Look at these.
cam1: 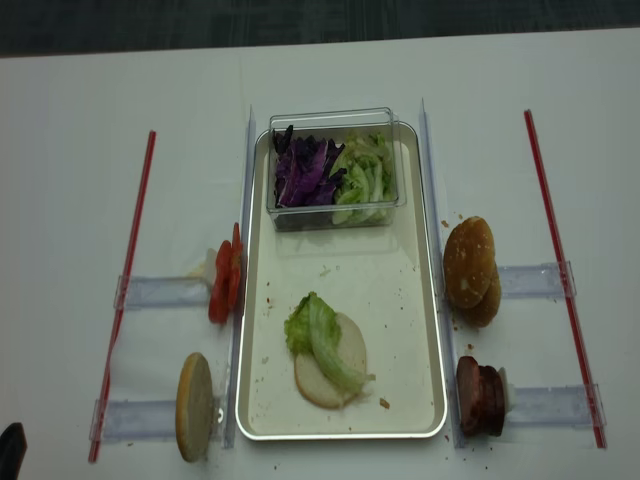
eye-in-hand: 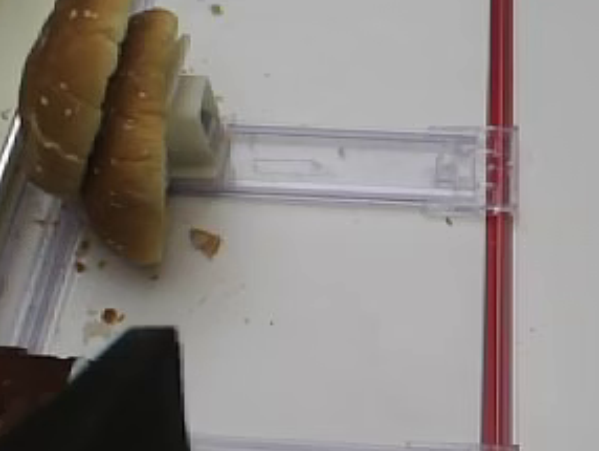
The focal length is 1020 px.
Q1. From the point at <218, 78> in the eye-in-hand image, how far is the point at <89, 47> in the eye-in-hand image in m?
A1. approx 0.119 meters

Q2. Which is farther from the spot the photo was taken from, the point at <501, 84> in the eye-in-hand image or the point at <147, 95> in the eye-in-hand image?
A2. The point at <501, 84> in the eye-in-hand image.

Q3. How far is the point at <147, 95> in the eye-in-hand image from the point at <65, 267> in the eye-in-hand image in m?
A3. Around 0.089 meters, point to point.

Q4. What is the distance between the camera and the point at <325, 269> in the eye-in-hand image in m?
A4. Approximately 0.383 meters.

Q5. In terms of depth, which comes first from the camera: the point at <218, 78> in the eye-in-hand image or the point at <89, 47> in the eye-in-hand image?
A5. The point at <89, 47> in the eye-in-hand image is nearer.

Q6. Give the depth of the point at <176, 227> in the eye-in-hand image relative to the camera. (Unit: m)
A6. Somewhere near 0.399 meters.

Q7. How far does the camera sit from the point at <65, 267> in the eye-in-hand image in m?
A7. Depth: 0.395 meters.

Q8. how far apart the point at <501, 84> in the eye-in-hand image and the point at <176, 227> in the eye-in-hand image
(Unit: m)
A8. That's roughly 0.145 meters.

